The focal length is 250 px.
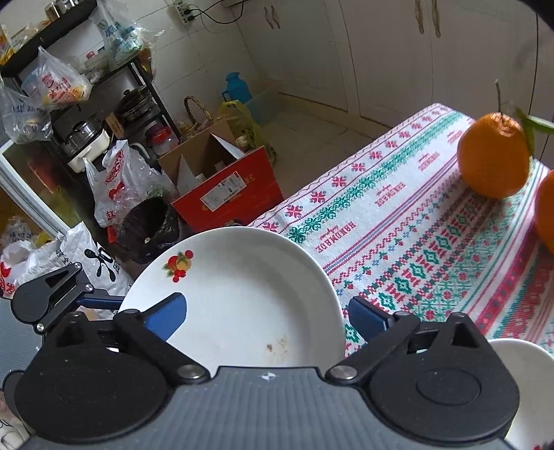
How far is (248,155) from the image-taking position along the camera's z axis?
26.94 inches

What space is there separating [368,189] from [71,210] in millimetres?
1273

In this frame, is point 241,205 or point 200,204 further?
point 241,205

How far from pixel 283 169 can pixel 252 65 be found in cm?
88.2

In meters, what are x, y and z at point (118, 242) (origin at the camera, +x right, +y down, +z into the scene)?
(-0.537, 0.016, 0.815)

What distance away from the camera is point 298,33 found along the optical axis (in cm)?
96.2

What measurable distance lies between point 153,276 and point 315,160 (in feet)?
3.548

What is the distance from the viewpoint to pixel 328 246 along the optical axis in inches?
8.23

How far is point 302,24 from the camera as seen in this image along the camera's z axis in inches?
35.19

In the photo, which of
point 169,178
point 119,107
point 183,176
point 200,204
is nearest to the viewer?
point 200,204

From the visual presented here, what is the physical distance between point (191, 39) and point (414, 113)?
128.5 cm

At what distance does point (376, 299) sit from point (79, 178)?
1313 millimetres

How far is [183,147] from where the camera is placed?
89.0 centimetres

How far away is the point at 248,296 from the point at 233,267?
0.94 inches

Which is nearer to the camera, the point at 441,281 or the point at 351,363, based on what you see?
the point at 351,363

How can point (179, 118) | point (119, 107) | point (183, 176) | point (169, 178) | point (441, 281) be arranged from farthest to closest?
point (179, 118) → point (119, 107) → point (169, 178) → point (183, 176) → point (441, 281)

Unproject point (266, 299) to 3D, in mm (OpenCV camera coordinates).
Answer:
(-1, 42, 171)

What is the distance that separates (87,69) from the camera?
30.89 inches

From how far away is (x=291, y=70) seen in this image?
1.247m

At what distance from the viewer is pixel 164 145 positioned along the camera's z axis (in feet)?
4.026

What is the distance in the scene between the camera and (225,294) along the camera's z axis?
0.183 metres

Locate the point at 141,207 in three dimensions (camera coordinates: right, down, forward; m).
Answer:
(-0.487, -0.115, 0.901)

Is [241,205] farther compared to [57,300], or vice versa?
[241,205]
